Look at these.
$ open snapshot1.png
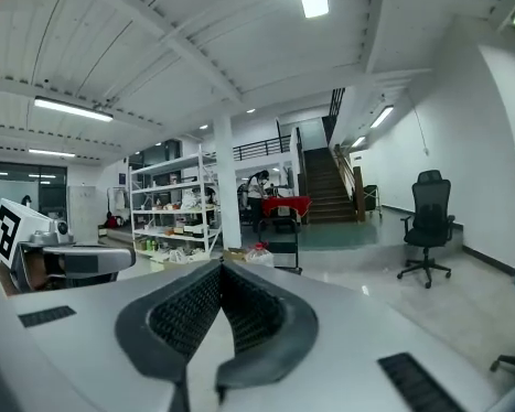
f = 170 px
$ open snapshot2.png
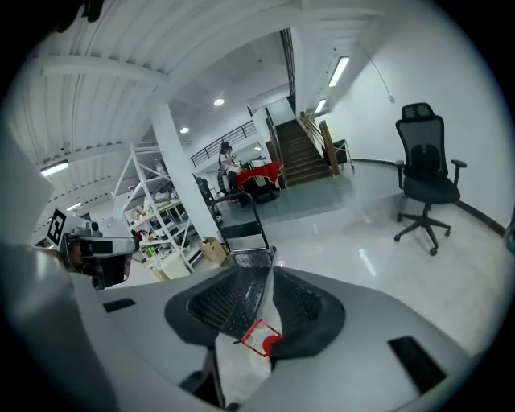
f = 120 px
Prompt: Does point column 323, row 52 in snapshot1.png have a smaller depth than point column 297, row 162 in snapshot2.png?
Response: yes

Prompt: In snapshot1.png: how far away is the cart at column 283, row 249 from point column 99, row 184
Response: about 620 centimetres

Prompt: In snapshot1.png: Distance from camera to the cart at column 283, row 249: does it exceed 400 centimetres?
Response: no

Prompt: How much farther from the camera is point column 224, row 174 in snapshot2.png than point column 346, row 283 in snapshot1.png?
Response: 85 centimetres

